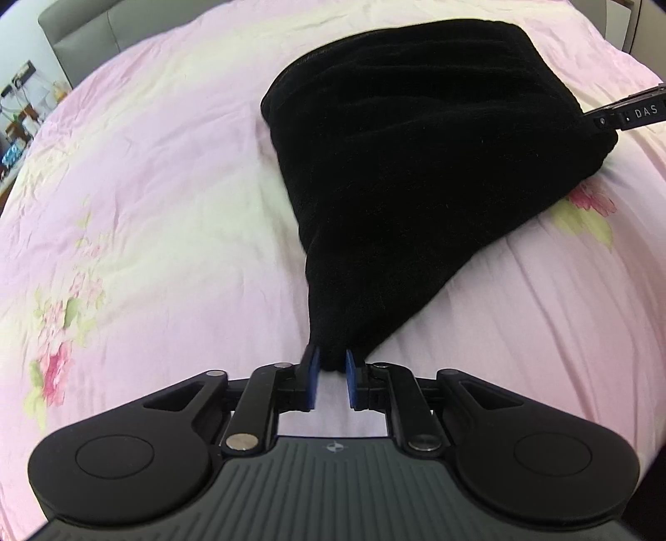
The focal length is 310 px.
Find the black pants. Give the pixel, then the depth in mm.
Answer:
(416, 166), 168 mm

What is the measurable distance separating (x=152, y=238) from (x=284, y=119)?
0.559ft

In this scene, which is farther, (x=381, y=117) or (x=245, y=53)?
(x=245, y=53)

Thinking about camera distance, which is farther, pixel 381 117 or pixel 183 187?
pixel 183 187

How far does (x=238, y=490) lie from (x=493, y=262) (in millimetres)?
199

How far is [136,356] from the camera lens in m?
0.212

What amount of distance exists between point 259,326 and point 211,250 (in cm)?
8.5

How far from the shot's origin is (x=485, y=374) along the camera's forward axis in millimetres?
163

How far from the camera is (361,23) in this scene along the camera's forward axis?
39.0cm

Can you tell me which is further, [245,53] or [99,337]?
[245,53]

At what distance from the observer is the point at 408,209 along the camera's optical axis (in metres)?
0.167

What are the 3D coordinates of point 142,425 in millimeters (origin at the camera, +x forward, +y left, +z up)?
(58, 46, -34)

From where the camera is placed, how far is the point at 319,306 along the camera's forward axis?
167 mm

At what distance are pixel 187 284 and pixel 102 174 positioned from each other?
0.995ft

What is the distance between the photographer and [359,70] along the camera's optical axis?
190mm

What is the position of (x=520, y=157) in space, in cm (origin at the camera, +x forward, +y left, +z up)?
(16.3, -12.0, 8.1)

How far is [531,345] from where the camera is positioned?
0.537ft

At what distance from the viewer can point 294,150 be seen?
0.218 meters
